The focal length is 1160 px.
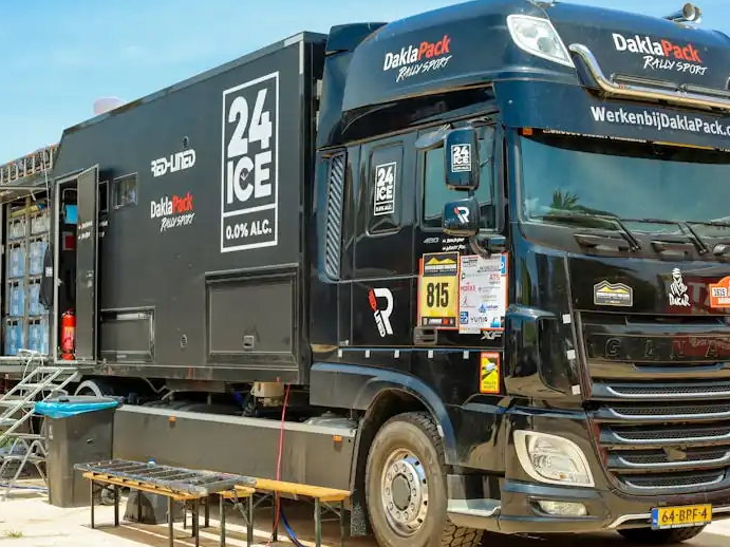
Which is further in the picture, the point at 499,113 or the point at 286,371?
the point at 286,371

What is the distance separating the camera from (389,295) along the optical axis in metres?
8.33

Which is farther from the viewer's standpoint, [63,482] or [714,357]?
[63,482]

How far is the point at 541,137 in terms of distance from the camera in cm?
746

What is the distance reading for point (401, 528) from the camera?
8114 mm

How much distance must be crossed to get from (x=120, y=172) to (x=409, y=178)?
17.0 ft

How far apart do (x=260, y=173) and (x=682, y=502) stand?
446 cm

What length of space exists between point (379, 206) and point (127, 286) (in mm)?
4601

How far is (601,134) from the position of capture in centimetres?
757

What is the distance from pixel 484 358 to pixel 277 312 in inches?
103

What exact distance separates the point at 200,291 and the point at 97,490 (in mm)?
2284

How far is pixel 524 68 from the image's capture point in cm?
750

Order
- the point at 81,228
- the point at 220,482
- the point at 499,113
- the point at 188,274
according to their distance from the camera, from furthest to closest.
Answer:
the point at 81,228 → the point at 188,274 → the point at 220,482 → the point at 499,113

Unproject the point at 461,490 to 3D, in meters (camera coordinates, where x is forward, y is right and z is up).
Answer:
(7.54, 0.62, -1.40)

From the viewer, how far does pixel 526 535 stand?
9773mm

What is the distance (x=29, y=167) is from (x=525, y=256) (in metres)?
9.45

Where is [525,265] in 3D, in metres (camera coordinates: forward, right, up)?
(7.26, 1.00, 0.05)

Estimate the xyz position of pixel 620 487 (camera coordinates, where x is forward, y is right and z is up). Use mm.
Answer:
(7296, 1592, -1333)

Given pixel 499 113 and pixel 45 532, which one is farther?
pixel 45 532

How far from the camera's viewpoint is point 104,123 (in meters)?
12.9

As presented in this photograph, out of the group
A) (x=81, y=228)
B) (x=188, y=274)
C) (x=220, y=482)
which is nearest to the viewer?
(x=220, y=482)

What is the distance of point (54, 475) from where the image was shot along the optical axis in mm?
11879

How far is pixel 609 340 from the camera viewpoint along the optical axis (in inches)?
287
